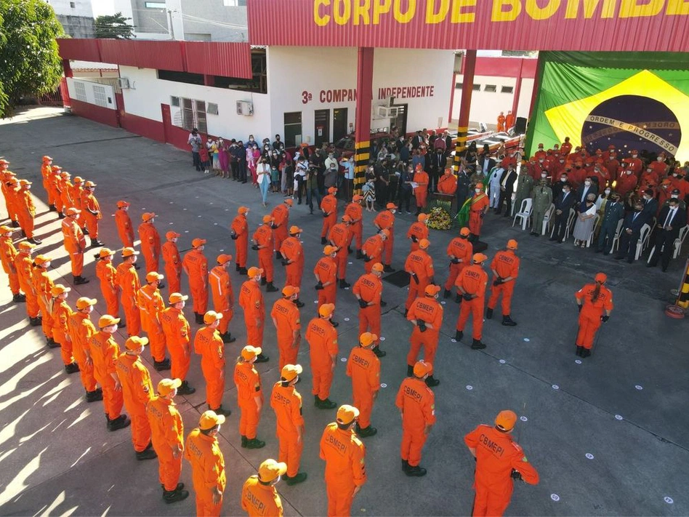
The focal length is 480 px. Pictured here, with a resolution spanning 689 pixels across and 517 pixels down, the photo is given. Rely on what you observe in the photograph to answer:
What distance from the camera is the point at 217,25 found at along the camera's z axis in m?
40.5

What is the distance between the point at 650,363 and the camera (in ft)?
26.6

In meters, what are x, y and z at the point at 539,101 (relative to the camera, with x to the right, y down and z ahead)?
(7.60, -6.11, 18.63)

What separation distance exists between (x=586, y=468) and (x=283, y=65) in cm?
1598

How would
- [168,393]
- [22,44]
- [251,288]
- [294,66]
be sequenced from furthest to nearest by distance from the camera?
[294,66] > [22,44] > [251,288] > [168,393]

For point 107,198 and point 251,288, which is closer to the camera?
point 251,288

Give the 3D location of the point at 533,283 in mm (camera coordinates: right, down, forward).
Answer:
(4283, 577, 10821)

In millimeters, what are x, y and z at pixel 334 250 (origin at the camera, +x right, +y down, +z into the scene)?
(-175, -141, 8477)

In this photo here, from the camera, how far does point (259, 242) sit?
32.2 ft

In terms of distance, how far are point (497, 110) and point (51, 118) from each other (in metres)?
29.0

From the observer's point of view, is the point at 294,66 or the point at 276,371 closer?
the point at 276,371

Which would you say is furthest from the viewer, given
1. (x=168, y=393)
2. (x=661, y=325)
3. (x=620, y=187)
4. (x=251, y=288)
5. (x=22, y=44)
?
(x=620, y=187)

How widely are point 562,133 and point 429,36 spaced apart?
9399 mm

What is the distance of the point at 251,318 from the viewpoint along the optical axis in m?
7.43

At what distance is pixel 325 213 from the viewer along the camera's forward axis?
1194 centimetres

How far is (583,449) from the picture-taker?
6285mm

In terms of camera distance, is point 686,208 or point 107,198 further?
point 107,198

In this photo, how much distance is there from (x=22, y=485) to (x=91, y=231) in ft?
26.4

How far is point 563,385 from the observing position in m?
7.55

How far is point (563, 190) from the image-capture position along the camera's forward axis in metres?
12.7

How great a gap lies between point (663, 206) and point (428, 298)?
773cm

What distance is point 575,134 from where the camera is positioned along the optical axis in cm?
1850

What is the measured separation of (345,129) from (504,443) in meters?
17.5
